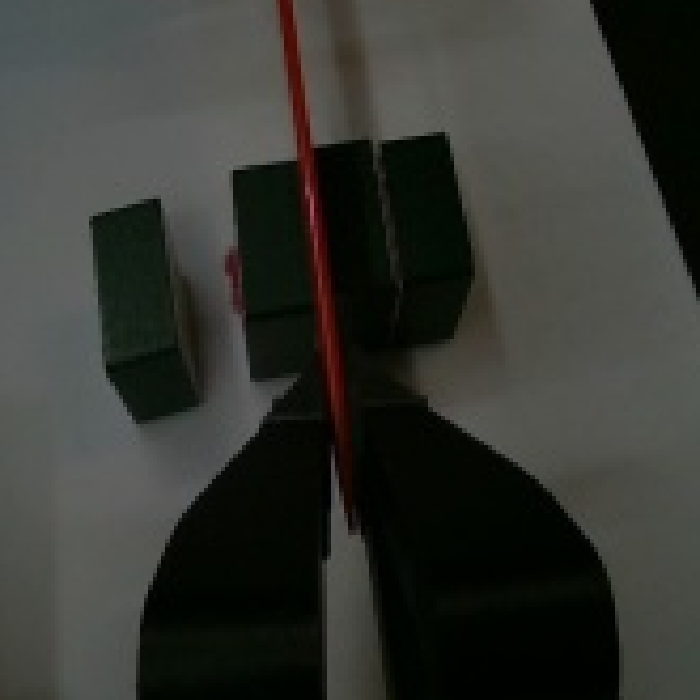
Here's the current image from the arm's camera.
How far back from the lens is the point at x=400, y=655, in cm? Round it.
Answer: 11 cm from the camera.
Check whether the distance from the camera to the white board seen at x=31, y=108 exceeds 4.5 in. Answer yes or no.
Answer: Yes
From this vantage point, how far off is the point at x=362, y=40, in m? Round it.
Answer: The depth is 0.22 m.
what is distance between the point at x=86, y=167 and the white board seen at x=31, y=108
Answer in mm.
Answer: Roughly 29 mm in a straight line.
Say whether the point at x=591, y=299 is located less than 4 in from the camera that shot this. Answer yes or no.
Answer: No
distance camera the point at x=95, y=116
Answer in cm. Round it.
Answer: Looks like 21 cm.
